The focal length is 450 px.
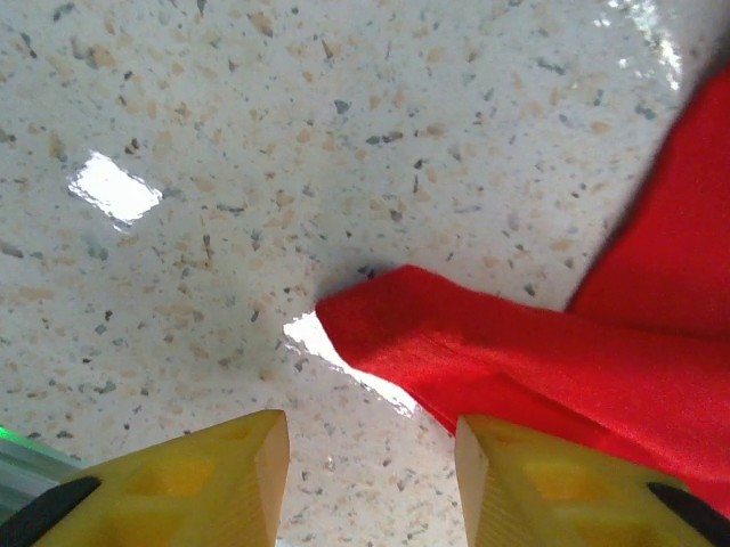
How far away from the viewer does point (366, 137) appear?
0.09m

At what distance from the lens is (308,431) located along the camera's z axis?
113 millimetres

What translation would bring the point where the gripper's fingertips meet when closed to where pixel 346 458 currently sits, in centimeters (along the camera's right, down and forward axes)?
(-0.6, 1.6, 2.6)

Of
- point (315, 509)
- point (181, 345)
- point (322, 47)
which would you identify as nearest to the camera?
point (322, 47)

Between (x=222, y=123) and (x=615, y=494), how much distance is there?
0.09m

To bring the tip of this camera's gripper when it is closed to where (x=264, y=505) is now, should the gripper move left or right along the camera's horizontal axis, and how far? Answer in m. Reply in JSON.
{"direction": "left", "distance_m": 0.018}

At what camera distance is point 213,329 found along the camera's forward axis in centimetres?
9.7

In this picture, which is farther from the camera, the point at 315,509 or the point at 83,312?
the point at 315,509

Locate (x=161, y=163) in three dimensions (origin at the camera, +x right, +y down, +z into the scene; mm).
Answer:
(-37, -20, 81)

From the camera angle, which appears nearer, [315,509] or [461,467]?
[461,467]

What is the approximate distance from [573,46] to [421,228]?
0.147 ft

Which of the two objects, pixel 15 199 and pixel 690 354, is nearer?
pixel 15 199

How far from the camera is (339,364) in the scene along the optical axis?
10.6 centimetres

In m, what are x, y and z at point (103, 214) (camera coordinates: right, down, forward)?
(-0.049, -0.011, 0.083)

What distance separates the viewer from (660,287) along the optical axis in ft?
0.35

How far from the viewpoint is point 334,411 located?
0.11 m

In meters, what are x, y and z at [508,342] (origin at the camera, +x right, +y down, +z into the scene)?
(0.030, 0.015, 0.092)

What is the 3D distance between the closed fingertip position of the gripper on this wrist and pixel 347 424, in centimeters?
2.2

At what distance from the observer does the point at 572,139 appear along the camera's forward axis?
0.298ft

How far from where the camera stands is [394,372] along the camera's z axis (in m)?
0.10

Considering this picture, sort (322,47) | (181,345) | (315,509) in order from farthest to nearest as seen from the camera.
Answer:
1. (315,509)
2. (181,345)
3. (322,47)

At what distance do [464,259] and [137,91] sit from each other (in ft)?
0.23

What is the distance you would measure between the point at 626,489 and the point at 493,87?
0.07 m

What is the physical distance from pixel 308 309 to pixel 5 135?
0.06m

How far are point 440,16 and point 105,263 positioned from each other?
7.9 centimetres

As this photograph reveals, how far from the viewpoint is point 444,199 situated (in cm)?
9.2

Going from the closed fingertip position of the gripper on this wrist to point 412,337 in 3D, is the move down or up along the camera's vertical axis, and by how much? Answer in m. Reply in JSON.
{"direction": "up", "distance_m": 0.021}
